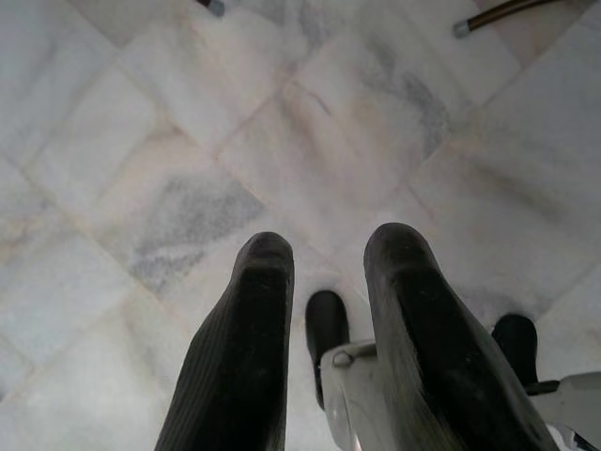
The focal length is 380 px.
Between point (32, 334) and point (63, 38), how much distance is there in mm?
526

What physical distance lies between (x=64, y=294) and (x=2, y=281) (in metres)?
0.111

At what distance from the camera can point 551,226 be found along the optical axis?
624 mm

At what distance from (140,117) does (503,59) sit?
0.641 meters

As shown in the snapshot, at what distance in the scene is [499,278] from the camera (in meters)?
0.620

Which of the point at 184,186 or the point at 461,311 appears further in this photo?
the point at 184,186

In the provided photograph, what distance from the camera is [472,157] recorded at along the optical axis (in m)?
0.637

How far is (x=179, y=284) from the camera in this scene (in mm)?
632

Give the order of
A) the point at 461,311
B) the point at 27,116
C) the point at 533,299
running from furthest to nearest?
the point at 27,116 > the point at 533,299 > the point at 461,311

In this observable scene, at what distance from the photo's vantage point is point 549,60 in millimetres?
650

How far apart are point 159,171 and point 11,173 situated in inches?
10.39

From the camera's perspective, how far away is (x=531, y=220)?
0.626 m

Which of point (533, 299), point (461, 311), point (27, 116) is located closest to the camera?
point (461, 311)

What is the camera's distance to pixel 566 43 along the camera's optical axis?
2.143 feet

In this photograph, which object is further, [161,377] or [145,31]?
[145,31]

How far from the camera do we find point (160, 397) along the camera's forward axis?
0.617 meters

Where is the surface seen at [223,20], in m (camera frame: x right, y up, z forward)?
(-0.141, 0.370, 0.679)

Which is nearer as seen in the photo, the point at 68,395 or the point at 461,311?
the point at 461,311

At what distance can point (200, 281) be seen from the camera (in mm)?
631

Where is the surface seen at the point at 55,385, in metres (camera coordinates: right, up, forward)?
(-0.408, -0.264, 0.625)

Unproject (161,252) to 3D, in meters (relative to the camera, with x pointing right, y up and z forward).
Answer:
(-0.238, -0.044, 0.638)

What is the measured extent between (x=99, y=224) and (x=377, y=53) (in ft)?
1.855

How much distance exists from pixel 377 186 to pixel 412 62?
229 millimetres
